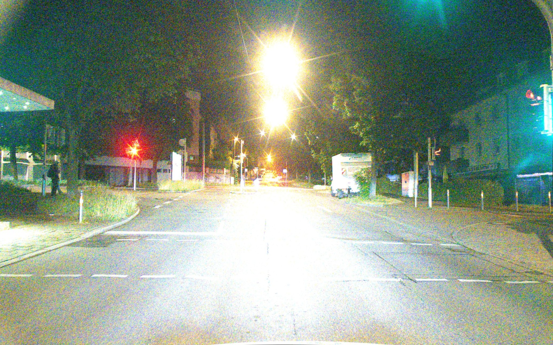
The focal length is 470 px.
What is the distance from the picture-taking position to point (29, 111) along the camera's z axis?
38.6ft

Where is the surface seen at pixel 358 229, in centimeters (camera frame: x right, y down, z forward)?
(232, 171, 1395)

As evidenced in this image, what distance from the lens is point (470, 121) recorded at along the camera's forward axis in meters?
43.5

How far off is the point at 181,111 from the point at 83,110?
104ft

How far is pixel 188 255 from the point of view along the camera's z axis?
888 centimetres

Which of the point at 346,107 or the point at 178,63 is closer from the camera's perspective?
the point at 178,63

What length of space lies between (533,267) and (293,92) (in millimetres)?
38183

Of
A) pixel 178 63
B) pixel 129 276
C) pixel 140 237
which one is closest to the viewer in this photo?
pixel 129 276

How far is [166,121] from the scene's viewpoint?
48926 millimetres

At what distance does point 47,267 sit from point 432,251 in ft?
24.4

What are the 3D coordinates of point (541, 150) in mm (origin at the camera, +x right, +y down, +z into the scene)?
(18008, -1243, 32091)

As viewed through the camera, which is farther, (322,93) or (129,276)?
(322,93)

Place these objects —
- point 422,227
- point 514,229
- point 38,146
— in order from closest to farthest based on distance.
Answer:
point 514,229
point 422,227
point 38,146

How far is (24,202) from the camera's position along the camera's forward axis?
66.9 feet

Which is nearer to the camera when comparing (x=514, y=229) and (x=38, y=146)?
(x=514, y=229)

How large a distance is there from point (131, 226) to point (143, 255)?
5126 millimetres

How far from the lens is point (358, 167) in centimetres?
3139

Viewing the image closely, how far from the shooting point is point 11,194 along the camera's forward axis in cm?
2431

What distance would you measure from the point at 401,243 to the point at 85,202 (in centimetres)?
1030

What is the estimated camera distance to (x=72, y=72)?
58.0 ft

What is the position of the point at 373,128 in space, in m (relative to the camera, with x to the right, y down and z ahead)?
(5.26, -2.20, 26.37)

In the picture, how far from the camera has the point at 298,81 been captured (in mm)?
43760

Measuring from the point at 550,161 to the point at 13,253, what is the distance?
32.3m
